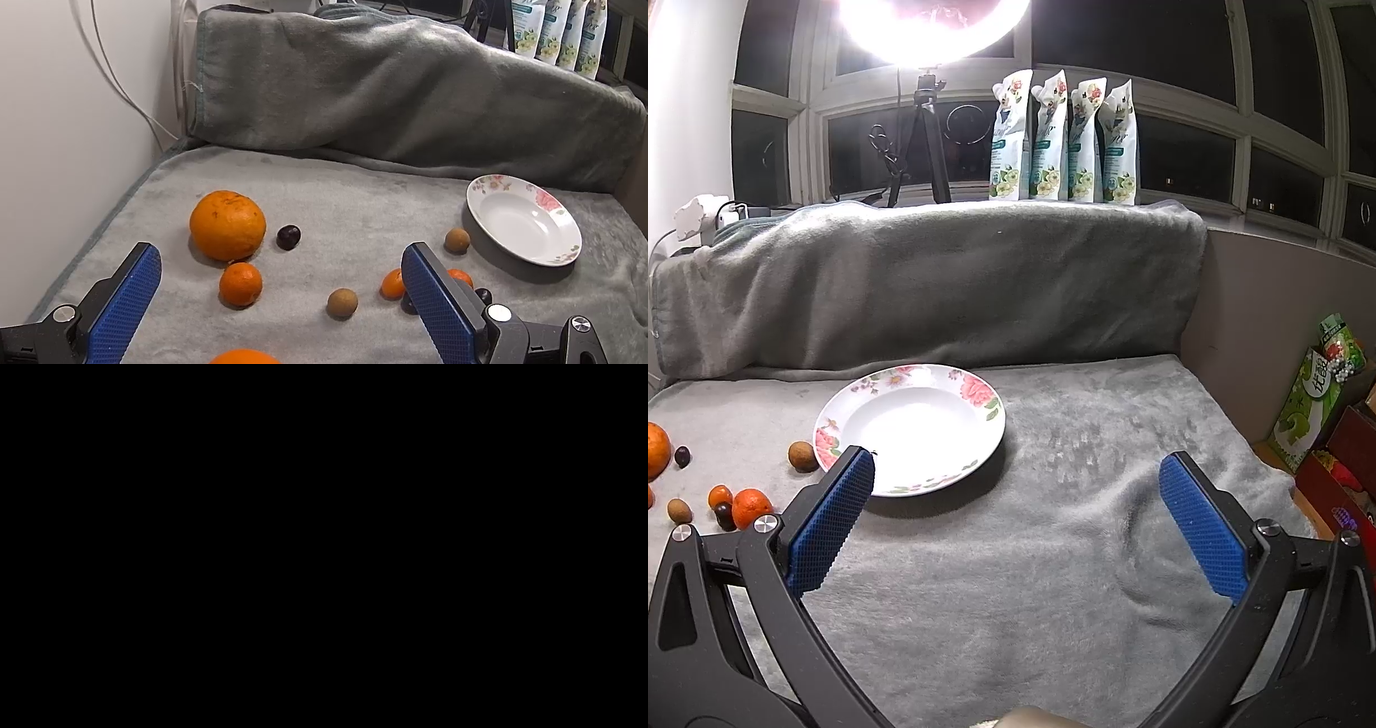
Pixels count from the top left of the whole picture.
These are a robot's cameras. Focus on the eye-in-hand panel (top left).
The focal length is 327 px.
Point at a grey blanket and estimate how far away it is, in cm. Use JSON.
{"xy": [394, 359], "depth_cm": 20.5}
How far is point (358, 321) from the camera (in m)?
0.241
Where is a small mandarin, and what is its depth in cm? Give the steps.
Pixel: (239, 282)
Opposite edges: (219, 285), (263, 285)
Span in pixels = 263 - 219 = 44 px
Actual span ≈ 3.5 cm
Depth = focal length * actual span / span in pixels = 327 * 3.5 / 44 = 26.0 cm
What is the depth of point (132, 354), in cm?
19.6
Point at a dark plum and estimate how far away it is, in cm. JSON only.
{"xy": [288, 237], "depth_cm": 31.4}
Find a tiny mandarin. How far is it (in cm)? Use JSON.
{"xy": [391, 282], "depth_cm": 26.1}
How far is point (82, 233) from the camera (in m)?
0.296
